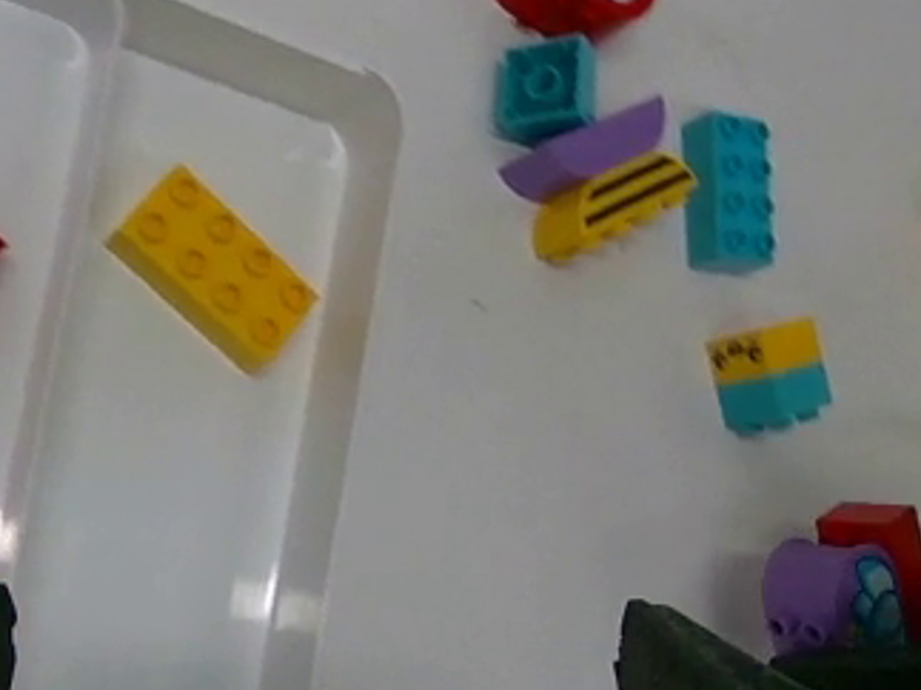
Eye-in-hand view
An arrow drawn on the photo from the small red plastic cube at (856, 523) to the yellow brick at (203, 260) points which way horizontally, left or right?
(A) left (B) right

A

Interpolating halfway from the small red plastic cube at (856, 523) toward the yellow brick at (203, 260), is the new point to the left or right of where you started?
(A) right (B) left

B

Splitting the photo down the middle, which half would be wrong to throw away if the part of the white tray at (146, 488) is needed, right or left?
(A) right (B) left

B

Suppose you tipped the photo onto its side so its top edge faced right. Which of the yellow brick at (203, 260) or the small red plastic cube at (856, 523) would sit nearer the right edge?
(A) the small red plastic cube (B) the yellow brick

B

